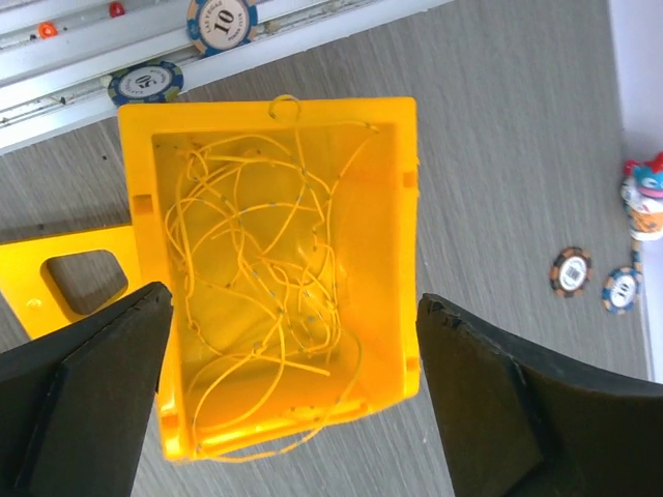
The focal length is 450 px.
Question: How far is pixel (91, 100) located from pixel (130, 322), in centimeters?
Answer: 16.2 cm

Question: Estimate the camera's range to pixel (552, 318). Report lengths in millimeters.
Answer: 362 mm

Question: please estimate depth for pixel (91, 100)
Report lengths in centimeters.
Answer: 22.2 cm

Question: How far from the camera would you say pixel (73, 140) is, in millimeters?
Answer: 210 mm

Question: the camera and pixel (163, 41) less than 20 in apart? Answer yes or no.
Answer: yes

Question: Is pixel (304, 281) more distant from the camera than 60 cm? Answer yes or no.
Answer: no

